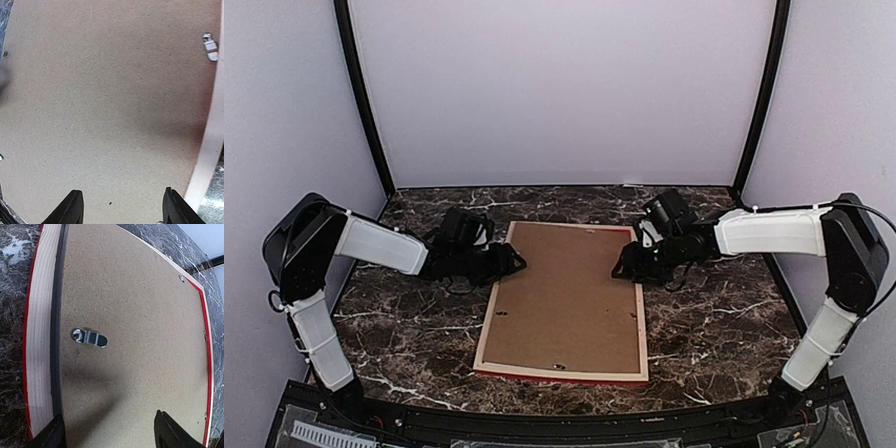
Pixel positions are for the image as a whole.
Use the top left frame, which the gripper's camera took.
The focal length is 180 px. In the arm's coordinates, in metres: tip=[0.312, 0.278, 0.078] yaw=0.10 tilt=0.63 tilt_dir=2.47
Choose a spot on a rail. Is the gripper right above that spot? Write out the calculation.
Rail: at (220, 114)
Spot straight below the gripper: (152, 170)
Offset right in the image ≈ 0.052 m
Offset up in the image ≈ 0.047 m
Image right, in the arm's axes = (cos(yaw), sin(yaw)) = (cos(0.10), sin(0.10)) = (0.995, 0.100)
Image up, in the arm's axes = (-sin(yaw), cos(yaw)) = (-0.100, 0.995)
Move = offset right × image right + offset up × image up = 0.052 × (0.995, 0.100) + 0.047 × (-0.100, 0.995) = (0.047, 0.052) m
New position = tip + move = (0.312, 0.278) + (0.047, 0.052) = (0.359, 0.330) m
Length of the move = √(0.047² + 0.052²) = 0.070 m
Lined up (within 0.02 m)? 0.070 ≥ 0.02, so no
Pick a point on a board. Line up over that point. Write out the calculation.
Board: at (107, 89)
Spot straight below the gripper: (152, 170)
Offset right in the image ≈ -0.042 m
Offset up in the image ≈ 0.069 m
Image right, in the arm's axes = (cos(yaw), sin(yaw)) = (cos(0.10), sin(0.10)) = (0.995, 0.100)
Image up, in the arm's axes = (-sin(yaw), cos(yaw)) = (-0.100, 0.995)
Move = offset right × image right + offset up × image up = -0.042 × (0.995, 0.100) + 0.069 × (-0.100, 0.995) = (-0.049, 0.064) m
New position = tip + move = (0.312, 0.278) + (-0.049, 0.064) = (0.263, 0.342) m
Length of the move = √((-0.049)² + 0.064²) = 0.081 m
Already lined up (within 0.02 m)? 0.081 ≥ 0.02, so no
